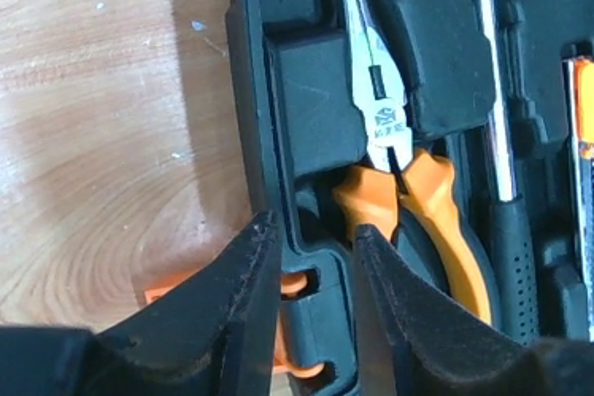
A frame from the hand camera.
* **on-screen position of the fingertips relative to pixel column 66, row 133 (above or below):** below
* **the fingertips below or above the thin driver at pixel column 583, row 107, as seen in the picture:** below
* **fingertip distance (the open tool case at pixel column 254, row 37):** 5.3 centimetres
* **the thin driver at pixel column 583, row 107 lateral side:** right
